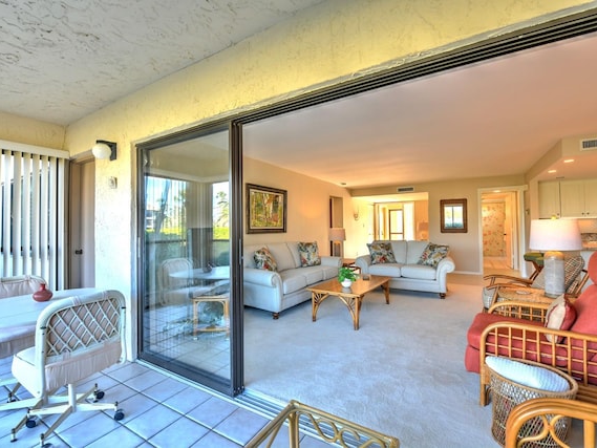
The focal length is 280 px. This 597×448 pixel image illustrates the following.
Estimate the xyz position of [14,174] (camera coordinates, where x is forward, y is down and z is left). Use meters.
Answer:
(3.05, -0.53, 3.08)

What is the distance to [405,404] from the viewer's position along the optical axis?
1958mm

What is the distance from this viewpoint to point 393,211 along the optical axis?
41.0ft

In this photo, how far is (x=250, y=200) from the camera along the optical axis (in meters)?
4.81

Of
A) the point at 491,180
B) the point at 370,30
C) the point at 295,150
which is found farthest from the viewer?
the point at 491,180

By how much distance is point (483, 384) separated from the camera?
1.93 m

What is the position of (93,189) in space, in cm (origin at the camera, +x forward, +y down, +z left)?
(369, -45, 267)

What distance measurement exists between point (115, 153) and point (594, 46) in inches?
155

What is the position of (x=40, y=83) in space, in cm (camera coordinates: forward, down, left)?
(244, -121, 223)

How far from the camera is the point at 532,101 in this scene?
2833 mm

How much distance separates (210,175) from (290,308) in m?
2.65

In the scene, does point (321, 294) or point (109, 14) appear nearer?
point (109, 14)

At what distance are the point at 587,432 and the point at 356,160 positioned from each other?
4.57 meters

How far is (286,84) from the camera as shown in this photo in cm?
173

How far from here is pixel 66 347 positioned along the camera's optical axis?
1638mm

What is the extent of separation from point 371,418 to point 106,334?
1.78 metres

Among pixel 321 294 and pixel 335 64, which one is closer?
pixel 335 64

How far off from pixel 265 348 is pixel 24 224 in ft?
9.85

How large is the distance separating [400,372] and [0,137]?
4.61 metres

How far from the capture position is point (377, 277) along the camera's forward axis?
4.67 m

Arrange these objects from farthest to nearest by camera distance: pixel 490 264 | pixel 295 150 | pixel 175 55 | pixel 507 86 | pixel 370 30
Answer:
pixel 490 264 → pixel 295 150 → pixel 507 86 → pixel 175 55 → pixel 370 30

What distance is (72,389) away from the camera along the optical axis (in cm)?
177
